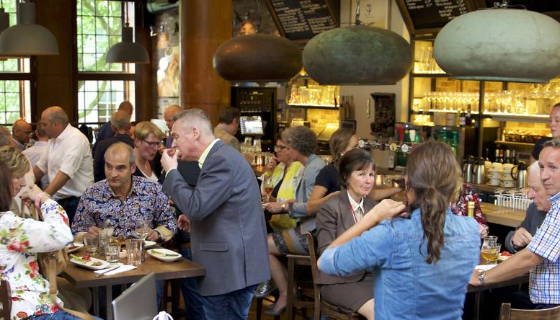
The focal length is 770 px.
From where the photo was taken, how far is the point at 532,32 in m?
3.40

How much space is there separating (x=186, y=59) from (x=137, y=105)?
6739 millimetres

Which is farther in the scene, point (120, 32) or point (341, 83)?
point (120, 32)

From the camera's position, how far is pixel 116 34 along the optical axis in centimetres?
1395

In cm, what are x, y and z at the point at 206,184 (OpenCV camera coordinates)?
(-36, 12, 374)

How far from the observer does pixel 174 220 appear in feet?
16.2

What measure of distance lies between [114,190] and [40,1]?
9160 mm

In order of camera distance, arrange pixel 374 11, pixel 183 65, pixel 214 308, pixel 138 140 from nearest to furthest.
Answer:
pixel 214 308
pixel 138 140
pixel 183 65
pixel 374 11

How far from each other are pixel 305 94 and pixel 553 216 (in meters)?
7.68

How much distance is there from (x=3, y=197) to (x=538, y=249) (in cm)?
233

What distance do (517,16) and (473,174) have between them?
4.27m

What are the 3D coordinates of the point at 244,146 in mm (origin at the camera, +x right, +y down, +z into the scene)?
(-420, -158, 9091)

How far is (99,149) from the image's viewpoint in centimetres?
670

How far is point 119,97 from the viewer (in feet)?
46.8

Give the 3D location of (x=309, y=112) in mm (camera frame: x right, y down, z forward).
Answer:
(426, -693, 11107)

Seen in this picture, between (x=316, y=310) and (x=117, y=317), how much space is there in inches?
88.8

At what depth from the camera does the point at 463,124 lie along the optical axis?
8.24 meters

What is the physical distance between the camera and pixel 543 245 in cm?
333

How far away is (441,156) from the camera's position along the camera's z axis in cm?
259

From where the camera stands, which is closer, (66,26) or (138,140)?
(138,140)

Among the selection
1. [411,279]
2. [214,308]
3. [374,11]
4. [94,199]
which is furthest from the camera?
[374,11]

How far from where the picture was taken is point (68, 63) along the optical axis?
43.7 ft

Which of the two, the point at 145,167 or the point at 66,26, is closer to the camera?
the point at 145,167
